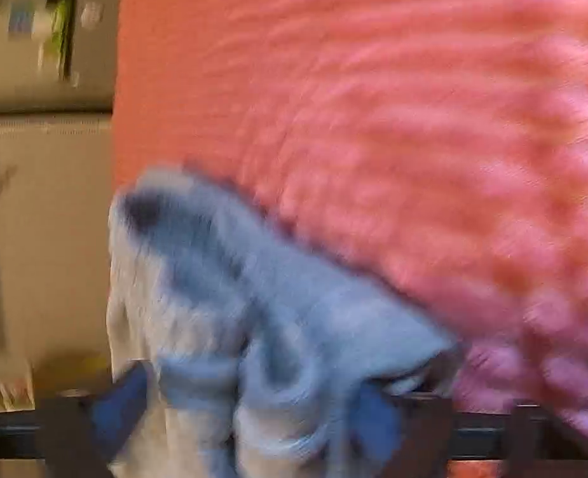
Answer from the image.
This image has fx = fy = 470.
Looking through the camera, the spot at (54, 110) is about 5 ft away.
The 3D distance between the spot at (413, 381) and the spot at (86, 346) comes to 7 ft.
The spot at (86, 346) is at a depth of 6 ft.
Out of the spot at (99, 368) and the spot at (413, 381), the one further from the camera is the spot at (99, 368).
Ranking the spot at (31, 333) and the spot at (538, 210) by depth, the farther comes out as the spot at (31, 333).
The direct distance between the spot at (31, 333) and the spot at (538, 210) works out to 7 ft.
